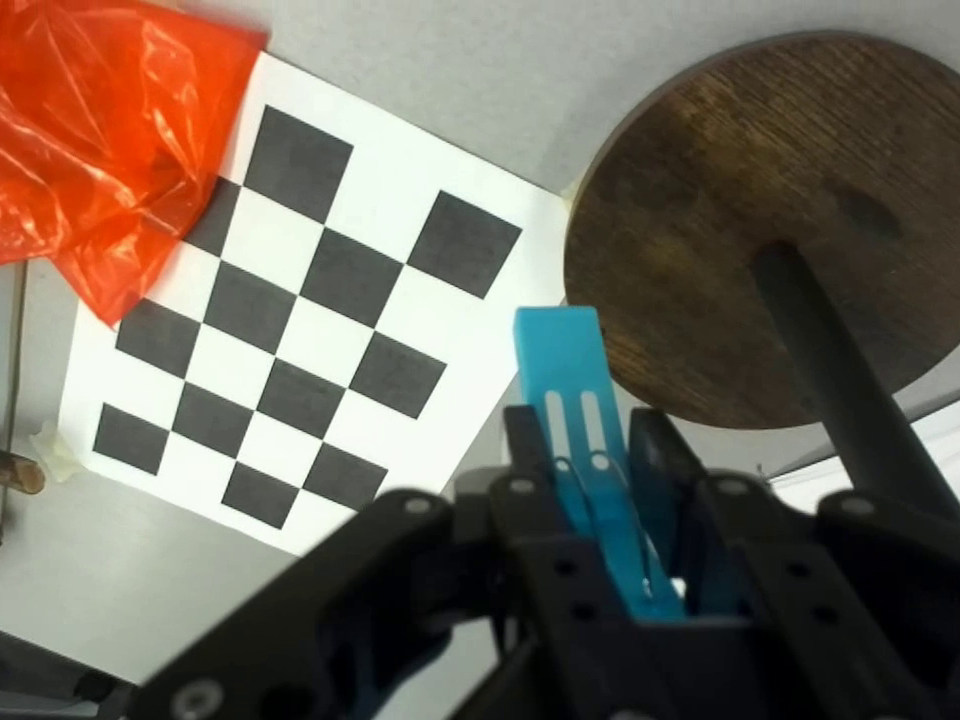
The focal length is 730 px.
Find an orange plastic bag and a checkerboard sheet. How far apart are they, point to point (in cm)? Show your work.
Orange plastic bag: pixel (3, 129), depth ≈ 30.8 cm
Checkerboard sheet: pixel (363, 281), depth ≈ 34.5 cm
Gap across the image ≈ 15.8 cm
Depth gap = 34.5 − 30.8 = 3.7 cm
Straight-line distance = √(gap across the image² + depth gap²) = √(15.8² + 3.7²) = 16.2 cm
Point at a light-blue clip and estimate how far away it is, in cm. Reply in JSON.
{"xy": [563, 350], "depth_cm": 18.9}
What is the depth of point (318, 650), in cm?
9.0
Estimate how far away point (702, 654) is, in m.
0.09
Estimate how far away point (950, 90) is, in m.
0.25
